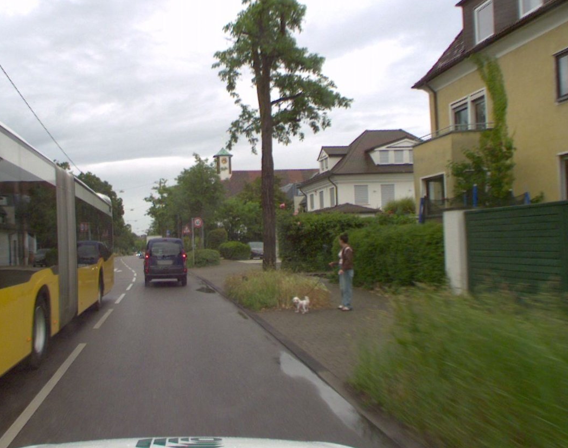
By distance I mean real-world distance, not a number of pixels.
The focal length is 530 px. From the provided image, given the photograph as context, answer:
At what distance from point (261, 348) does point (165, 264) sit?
11.7 meters

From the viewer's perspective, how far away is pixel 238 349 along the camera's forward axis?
24.7ft

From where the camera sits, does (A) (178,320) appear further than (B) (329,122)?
No

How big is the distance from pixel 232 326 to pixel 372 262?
667 cm

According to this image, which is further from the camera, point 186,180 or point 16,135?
point 186,180

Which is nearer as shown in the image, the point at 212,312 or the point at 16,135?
the point at 16,135

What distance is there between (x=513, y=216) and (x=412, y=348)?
5633mm

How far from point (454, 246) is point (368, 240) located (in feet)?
13.3

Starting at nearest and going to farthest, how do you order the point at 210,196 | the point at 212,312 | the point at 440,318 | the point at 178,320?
1. the point at 440,318
2. the point at 178,320
3. the point at 212,312
4. the point at 210,196

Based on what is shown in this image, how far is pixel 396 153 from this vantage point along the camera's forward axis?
42.1 meters

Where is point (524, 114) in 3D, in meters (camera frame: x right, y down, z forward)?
(7.52, -3.51, 19.46)

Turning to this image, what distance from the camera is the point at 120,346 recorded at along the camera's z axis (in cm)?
756

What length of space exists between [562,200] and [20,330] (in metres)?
7.69

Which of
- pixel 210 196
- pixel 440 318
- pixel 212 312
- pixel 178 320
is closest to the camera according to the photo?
pixel 440 318

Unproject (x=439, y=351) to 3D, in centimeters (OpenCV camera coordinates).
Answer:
(117, 101, 453)

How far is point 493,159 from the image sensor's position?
1887 centimetres

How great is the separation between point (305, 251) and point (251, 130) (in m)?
10.3

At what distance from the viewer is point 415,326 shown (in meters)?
4.92

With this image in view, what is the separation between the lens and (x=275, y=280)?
12.3 m

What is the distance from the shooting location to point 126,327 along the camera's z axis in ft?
30.5

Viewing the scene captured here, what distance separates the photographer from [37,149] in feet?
21.0

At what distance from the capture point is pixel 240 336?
864 centimetres

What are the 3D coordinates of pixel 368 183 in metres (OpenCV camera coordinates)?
(5.65, -2.87, 41.06)
